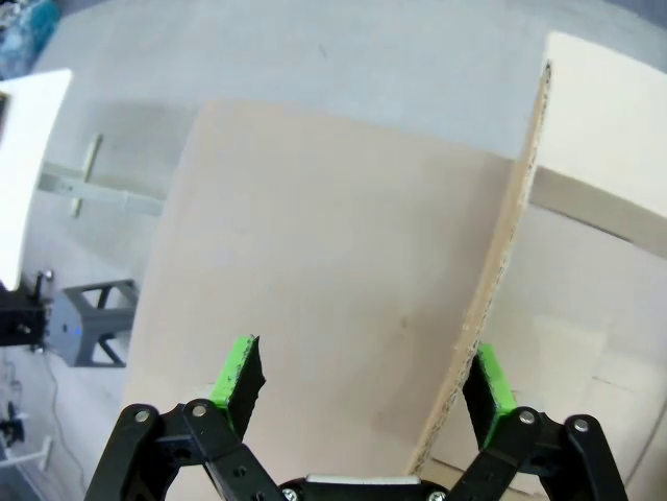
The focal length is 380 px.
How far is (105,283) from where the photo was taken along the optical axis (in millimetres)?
1591

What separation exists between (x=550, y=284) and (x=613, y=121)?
14.5 cm

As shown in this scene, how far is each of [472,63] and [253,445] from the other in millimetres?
1360

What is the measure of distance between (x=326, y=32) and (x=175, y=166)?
89.1cm

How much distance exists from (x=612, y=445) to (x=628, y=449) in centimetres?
2.2

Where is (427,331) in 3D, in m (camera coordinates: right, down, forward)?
(0.083, 0.066, 0.323)

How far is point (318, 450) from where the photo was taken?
1.145 ft

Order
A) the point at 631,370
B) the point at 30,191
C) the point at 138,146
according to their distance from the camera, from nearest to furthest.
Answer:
the point at 631,370
the point at 30,191
the point at 138,146

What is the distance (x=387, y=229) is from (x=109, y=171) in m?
1.949

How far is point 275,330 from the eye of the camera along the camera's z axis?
374 millimetres

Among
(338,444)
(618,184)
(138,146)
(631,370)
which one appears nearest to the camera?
(618,184)

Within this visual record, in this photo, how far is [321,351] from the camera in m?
0.355

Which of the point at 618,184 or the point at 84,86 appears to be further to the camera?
the point at 84,86

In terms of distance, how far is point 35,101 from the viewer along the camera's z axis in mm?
765

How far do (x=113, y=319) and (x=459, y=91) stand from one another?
63.30 inches

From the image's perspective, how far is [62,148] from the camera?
6.453 ft

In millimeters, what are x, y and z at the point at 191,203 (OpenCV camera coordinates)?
(-170, -63, 426)

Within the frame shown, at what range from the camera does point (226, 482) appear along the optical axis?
6.8 cm

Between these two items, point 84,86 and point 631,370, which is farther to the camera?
point 84,86

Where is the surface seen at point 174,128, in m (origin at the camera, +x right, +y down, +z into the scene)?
(-0.755, -0.602, 1.617)

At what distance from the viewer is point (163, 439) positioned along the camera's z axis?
0.087m

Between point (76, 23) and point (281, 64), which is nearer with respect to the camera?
point (281, 64)

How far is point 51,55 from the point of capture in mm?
2208
